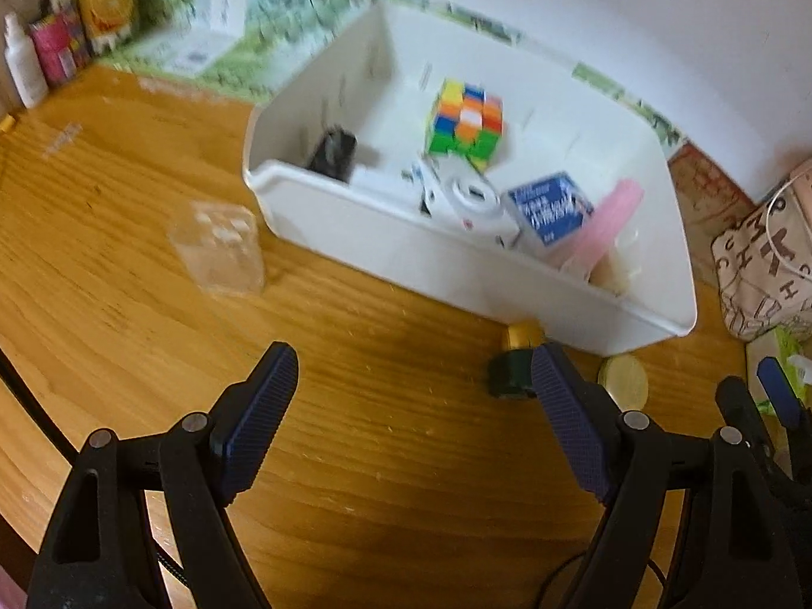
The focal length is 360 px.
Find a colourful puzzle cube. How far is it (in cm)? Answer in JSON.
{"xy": [465, 123], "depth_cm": 26.9}
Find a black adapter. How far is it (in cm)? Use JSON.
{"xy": [332, 152], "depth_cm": 24.4}
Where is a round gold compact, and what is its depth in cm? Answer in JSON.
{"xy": [624, 379], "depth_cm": 23.5}
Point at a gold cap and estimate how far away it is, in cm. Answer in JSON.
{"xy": [525, 335], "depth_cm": 21.9}
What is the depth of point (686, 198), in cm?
36.4
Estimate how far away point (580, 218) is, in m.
0.279
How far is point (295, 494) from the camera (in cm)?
16.4
